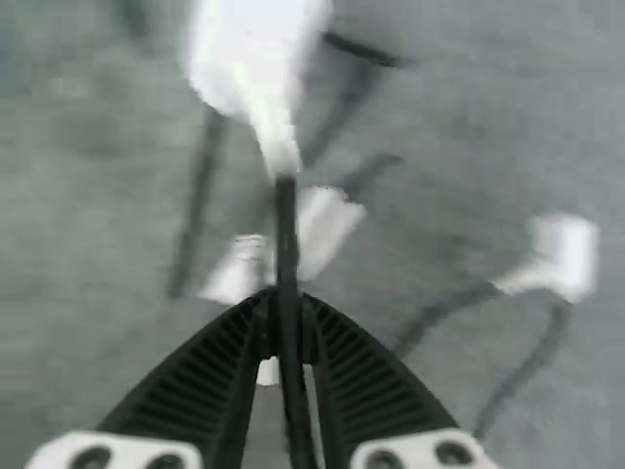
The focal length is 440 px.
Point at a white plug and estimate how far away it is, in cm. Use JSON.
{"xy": [561, 266], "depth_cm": 30.5}
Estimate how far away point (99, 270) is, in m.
0.23
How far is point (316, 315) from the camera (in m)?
0.12
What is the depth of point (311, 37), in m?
0.24
